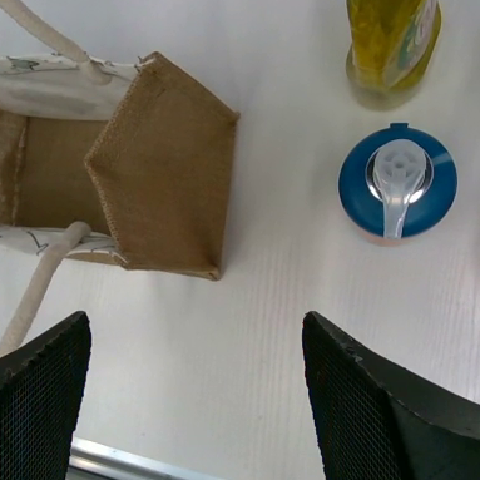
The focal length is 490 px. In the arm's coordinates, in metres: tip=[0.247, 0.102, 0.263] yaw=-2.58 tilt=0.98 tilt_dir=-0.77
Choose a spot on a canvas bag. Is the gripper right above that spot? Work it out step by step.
Canvas bag: pixel (29, 146)
Where the gripper would land: (303, 297)
Error right in the image ≈ -0.256 m
Error up in the image ≈ 0.140 m
Image right, in the arm's axes = (cos(yaw), sin(yaw)) = (cos(-2.58), sin(-2.58)) = (-0.846, -0.533)
Image up, in the arm's axes = (-sin(yaw), cos(yaw)) = (0.533, -0.846)
Move = error right × image right + error up × image up = -0.256 × (-0.846, -0.533) + 0.140 × (0.533, -0.846) = (0.291, 0.018) m
Goal = tip + move = (0.247, 0.102) + (0.291, 0.018) = (0.538, 0.120) m
Length of the move = √(0.291² + 0.018²) = 0.292 m
Lined up (within 0.02 m)? 0.292 ≥ 0.02, so no
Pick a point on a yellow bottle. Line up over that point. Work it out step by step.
Yellow bottle: pixel (391, 3)
Where the gripper would land: (303, 297)
Error right in the image ≈ 0.063 m
Error up in the image ≈ 0.148 m
Image right, in the arm's axes = (cos(yaw), sin(yaw)) = (cos(-2.58), sin(-2.58)) = (-0.846, -0.533)
Image up, in the arm's axes = (-sin(yaw), cos(yaw)) = (0.533, -0.846)
Move = error right × image right + error up × image up = 0.063 × (-0.846, -0.533) + 0.148 × (0.533, -0.846) = (0.026, -0.159) m
Goal = tip + move = (0.247, 0.102) + (0.026, -0.159) = (0.273, -0.057) m
Length of the move = √(0.026² + (-0.159)²) = 0.161 m
Lined up to begin with (within 0.02 m)? 0.161 ≥ 0.02, so no
